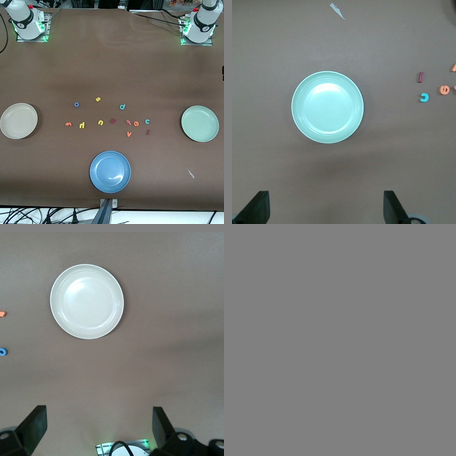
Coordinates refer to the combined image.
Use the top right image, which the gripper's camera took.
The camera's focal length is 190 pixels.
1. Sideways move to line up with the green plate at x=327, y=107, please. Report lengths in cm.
Something like 2.5 cm to the left.
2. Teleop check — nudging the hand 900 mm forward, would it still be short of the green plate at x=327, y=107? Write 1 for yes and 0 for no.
0
